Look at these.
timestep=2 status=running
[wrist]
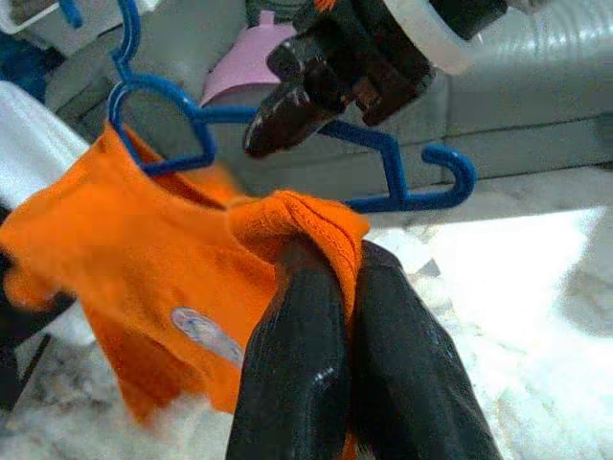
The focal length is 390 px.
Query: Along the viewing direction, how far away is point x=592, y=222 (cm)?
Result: 91.5
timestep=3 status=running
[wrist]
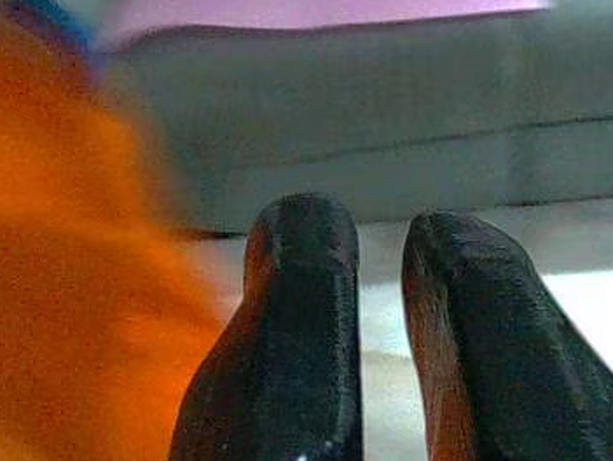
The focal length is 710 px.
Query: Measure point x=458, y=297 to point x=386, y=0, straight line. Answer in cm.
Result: 84.8
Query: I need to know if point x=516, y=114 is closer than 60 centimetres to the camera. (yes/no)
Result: no
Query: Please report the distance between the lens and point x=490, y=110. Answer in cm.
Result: 88.6
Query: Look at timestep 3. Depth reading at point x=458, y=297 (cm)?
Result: 7.2
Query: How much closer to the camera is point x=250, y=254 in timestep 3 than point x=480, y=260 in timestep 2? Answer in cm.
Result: 84.9
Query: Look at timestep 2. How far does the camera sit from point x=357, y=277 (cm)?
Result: 7.1
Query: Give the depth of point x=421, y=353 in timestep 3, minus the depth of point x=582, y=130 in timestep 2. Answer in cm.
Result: -79.1
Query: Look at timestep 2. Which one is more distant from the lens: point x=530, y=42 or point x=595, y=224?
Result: point x=595, y=224
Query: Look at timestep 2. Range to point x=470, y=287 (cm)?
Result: 89.9
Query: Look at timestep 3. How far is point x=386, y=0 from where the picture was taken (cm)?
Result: 86.4
